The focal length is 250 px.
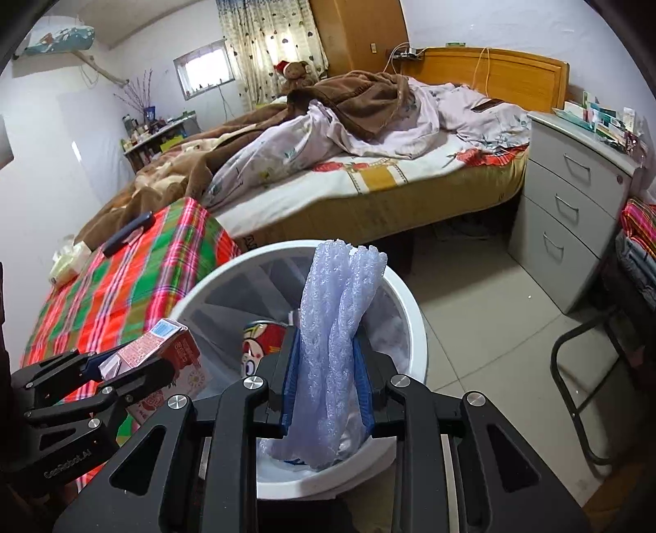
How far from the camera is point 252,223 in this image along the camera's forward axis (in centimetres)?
60.1

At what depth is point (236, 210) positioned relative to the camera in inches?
24.86

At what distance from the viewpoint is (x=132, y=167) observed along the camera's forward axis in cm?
181.3

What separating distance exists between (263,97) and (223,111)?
446mm

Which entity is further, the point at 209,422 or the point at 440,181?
the point at 440,181

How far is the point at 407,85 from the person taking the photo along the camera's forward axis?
0.76 meters

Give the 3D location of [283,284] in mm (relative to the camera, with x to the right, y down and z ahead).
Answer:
(-45, 15, 295)

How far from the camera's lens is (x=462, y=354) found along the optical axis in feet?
2.02

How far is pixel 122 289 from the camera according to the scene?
12.01 inches

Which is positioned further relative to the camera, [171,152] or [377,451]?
[171,152]

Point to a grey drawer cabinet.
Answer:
(574, 213)

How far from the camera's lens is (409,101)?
76.5cm

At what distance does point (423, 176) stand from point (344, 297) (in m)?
0.61

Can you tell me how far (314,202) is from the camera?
593mm

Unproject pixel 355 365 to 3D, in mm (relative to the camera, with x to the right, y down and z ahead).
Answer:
(14, 39, 100)

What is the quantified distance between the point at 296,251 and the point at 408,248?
77.0 cm

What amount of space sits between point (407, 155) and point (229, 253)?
56.6cm

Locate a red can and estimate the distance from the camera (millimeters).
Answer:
(263,340), 237 millimeters

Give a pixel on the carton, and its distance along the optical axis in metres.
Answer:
(164,348), 0.130 metres

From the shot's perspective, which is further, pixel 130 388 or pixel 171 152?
pixel 171 152
